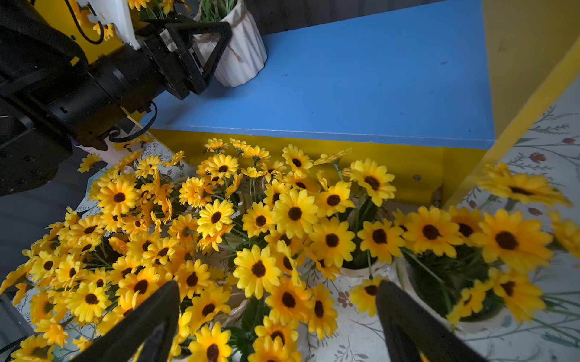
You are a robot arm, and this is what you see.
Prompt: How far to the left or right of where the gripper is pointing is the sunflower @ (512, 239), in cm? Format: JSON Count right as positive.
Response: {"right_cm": 14.8}

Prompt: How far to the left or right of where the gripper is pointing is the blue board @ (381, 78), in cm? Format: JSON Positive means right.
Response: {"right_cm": 11.2}

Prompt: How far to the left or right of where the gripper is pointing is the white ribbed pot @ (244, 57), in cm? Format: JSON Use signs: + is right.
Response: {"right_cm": -5.5}

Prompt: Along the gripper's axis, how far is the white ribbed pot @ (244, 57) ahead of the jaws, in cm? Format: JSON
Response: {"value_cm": 27.0}

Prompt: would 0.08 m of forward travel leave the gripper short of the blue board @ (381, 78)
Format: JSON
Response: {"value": true}

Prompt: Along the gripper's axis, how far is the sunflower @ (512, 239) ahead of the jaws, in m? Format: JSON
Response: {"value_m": 0.039}

